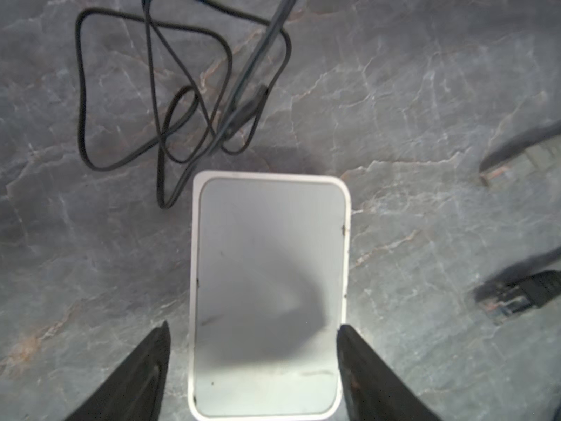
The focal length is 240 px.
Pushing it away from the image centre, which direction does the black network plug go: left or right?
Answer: right
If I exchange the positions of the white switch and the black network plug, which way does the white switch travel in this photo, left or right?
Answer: right
